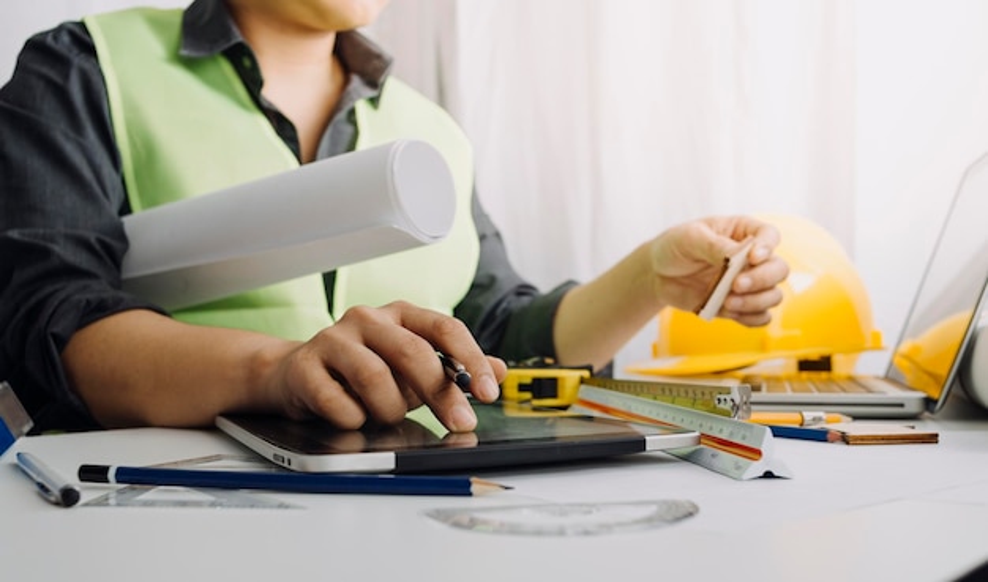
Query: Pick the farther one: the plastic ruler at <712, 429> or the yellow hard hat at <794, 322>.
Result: the yellow hard hat
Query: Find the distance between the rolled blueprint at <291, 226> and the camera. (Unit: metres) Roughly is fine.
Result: approximately 0.91 metres
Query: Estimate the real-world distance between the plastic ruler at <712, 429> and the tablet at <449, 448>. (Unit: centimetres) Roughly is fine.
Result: approximately 14 centimetres
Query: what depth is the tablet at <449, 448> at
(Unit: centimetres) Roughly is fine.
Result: approximately 69 centimetres
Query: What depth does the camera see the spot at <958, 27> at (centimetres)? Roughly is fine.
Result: approximately 154 centimetres
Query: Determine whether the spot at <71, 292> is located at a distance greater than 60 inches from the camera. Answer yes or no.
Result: no
